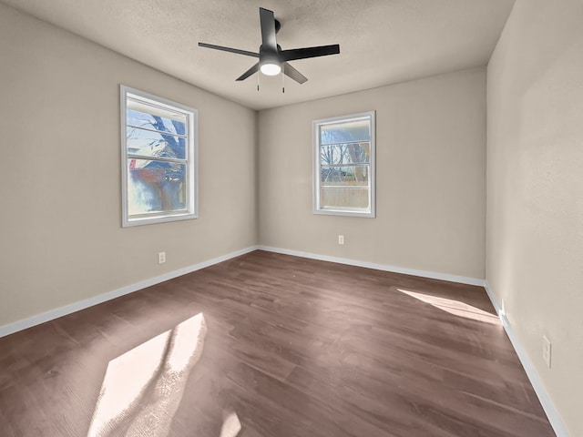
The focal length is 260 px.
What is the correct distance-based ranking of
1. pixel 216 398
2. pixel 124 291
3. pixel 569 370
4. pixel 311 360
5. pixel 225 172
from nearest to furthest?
1. pixel 569 370
2. pixel 216 398
3. pixel 311 360
4. pixel 124 291
5. pixel 225 172

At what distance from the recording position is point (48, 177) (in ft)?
7.65

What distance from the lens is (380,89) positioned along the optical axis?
12.1 feet

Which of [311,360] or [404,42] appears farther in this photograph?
[404,42]

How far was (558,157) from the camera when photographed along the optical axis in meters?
1.28

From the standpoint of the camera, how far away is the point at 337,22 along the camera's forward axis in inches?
89.4

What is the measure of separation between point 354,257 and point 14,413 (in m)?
3.62

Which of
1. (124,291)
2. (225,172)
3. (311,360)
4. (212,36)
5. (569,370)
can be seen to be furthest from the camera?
(225,172)

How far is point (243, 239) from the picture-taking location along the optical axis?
4.75 metres

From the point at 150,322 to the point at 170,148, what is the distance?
222 centimetres

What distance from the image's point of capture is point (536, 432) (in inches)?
48.6

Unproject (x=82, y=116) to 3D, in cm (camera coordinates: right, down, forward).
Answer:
(-201, -98, 254)

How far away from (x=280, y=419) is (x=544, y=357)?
143cm

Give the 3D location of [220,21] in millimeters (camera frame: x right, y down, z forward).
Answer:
(-603, -1683, 2254)

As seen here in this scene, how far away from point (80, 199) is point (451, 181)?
13.5 ft

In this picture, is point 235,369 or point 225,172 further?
point 225,172

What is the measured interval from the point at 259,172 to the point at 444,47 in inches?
128

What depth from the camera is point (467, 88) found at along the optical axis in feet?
10.3

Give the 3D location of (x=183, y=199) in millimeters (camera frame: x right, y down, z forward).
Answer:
(-1524, -264, 3729)

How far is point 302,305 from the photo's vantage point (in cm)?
267

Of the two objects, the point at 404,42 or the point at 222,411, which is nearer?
the point at 222,411

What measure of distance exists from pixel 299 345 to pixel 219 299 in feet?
3.93

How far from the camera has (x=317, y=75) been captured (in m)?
3.29
